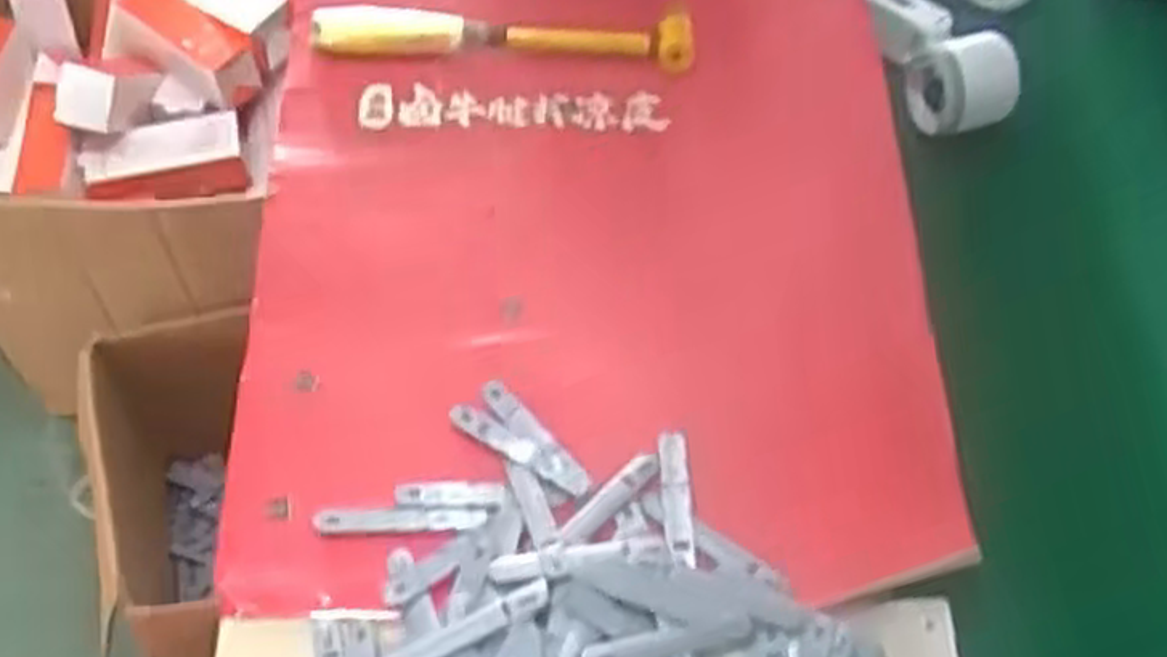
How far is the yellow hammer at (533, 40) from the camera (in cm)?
83.6
